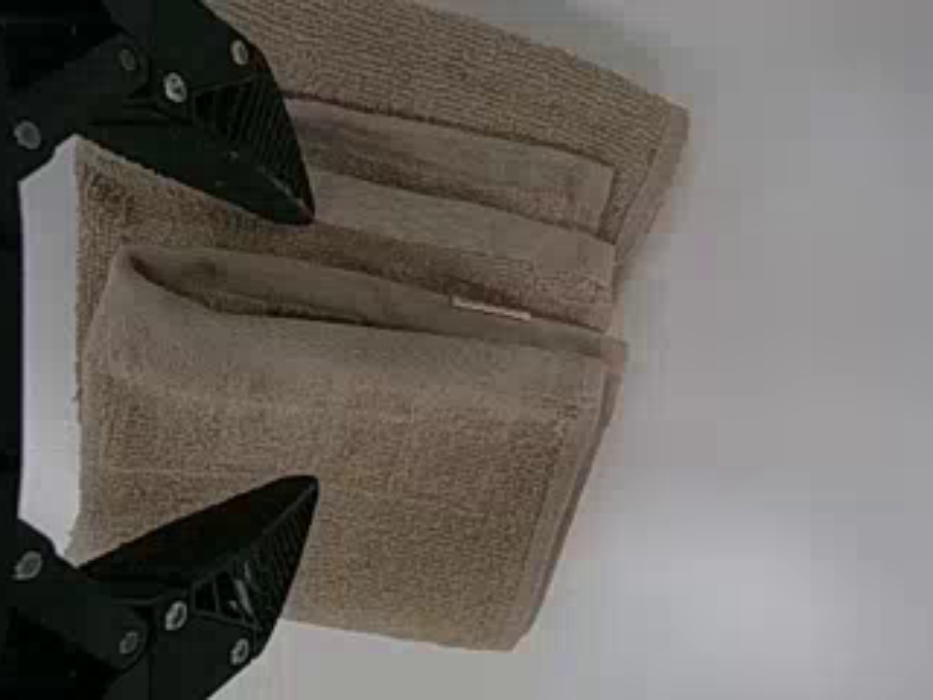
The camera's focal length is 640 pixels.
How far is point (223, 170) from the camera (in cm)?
15.5
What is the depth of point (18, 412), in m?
0.100
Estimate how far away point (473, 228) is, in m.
0.213
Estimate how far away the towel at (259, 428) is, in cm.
21.7
